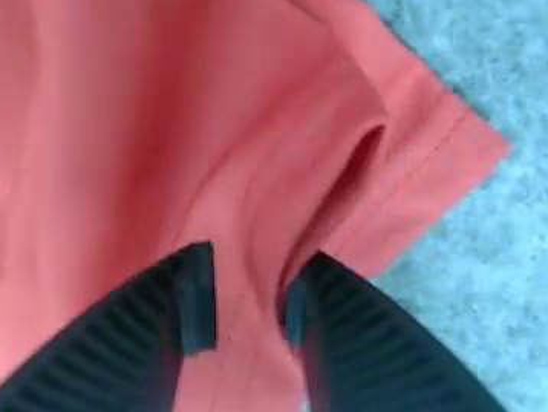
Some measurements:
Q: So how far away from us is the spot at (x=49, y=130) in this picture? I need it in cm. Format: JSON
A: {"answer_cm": 13.7}
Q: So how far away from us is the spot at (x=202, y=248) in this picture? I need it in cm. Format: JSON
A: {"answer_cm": 13.1}
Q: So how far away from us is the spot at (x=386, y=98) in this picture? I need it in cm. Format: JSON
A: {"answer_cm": 13.2}
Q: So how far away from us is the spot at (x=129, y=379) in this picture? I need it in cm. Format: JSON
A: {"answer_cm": 10.0}
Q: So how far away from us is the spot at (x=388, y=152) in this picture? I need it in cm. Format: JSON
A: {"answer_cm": 13.6}
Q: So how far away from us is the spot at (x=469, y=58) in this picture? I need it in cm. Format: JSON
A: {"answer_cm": 14.4}
